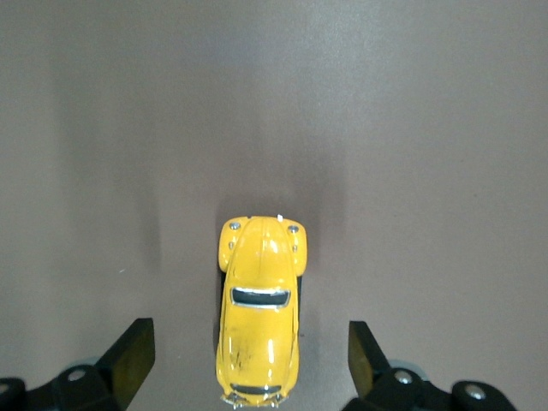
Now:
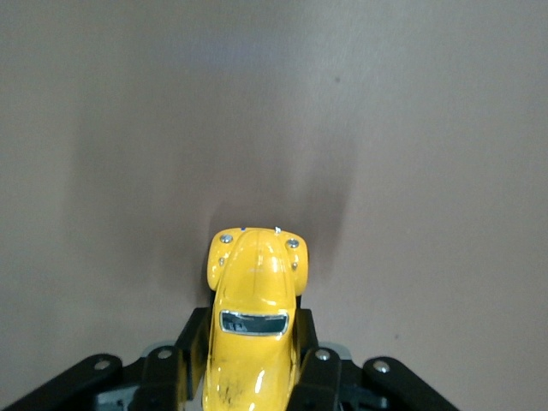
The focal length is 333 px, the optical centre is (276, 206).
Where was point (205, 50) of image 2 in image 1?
[194, 340]
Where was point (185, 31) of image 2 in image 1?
[175, 330]
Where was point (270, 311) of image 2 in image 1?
moved
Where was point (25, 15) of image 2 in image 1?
[55, 347]
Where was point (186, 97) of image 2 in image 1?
[187, 378]
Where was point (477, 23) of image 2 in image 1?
[411, 267]
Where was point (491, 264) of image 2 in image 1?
out of view
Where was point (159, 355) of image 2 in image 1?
on the gripper
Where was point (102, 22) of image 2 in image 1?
[111, 338]
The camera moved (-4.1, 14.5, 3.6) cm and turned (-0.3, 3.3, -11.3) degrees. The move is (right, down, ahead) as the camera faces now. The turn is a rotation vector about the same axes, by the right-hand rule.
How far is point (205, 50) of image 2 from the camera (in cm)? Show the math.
Match in image 1: (194, 340)
Lens distortion: small
With the camera's turn undone = (194, 340) rotated by (0.3, -3.3, 11.3) degrees = (149, 320)
Parallax in y = 320 - 50 = 270 px
Pixels from centre = 320 - 206 = 114 px
Depth = (focal length * move down - pixels from centre * move ahead) / parallax = (333 * 14.5 - 114 * 3.6) / 270 = (4828.5 - 410.4) / 270 = 4418.1 / 270 = 16.4 cm
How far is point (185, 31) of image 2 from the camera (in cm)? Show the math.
Match in image 1: (175, 330)
Lens distortion: small
With the camera's turn undone = (175, 330) rotated by (0.3, -3.3, 11.3) degrees = (131, 306)
Parallax in y = 306 - 31 = 275 px
Pixels from centre = 306 - 206 = 100 px
Depth = (focal length * move down - pixels from centre * move ahead) / parallax = (333 * 14.5 - 100 * 3.6) / 275 = (4828.5 - 360) / 275 = 4468.5 / 275 = 16.2 cm
